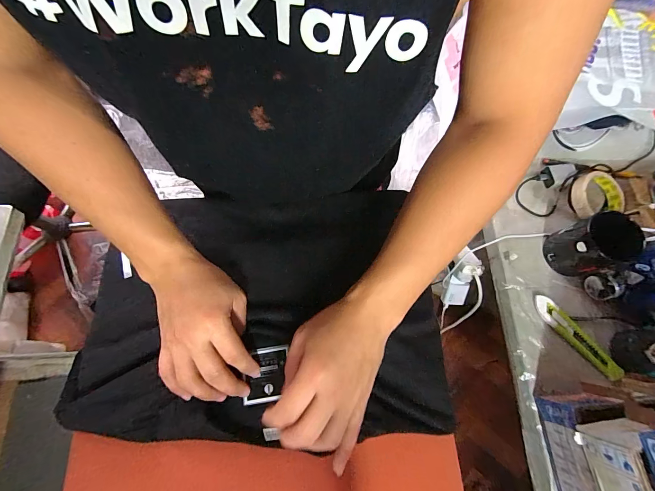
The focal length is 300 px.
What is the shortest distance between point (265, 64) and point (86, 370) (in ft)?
1.176

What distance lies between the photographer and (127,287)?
1.165ft

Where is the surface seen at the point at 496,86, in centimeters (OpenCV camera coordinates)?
(12.4, -11.6, 22.0)

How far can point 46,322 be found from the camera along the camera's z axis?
1259 millimetres

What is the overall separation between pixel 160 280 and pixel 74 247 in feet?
4.329

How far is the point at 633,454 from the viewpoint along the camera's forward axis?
30.2 cm

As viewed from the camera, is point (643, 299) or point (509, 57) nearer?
point (509, 57)

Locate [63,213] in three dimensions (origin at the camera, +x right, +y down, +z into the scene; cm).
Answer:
(-107.0, -13.2, 122.3)

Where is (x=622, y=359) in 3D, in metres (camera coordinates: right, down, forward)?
(0.450, 0.174, 0.461)

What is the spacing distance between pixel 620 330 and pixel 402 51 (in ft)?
1.838

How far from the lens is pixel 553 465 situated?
0.419 meters

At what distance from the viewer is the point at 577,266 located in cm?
51.0

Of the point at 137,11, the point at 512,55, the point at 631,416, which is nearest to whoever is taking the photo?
the point at 137,11

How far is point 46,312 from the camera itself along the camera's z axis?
127.3cm

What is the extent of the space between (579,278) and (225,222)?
0.577 metres

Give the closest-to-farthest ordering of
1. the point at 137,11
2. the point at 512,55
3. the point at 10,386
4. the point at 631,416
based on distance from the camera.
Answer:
the point at 137,11 < the point at 512,55 < the point at 631,416 < the point at 10,386

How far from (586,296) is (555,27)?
476 millimetres

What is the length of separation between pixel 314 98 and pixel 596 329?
0.559 meters

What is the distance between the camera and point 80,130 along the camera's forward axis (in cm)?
26.3

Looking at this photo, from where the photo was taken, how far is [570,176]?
1.827 feet

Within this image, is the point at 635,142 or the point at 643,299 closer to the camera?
the point at 643,299

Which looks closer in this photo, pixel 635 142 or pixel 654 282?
pixel 654 282

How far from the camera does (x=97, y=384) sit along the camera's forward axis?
1.028ft
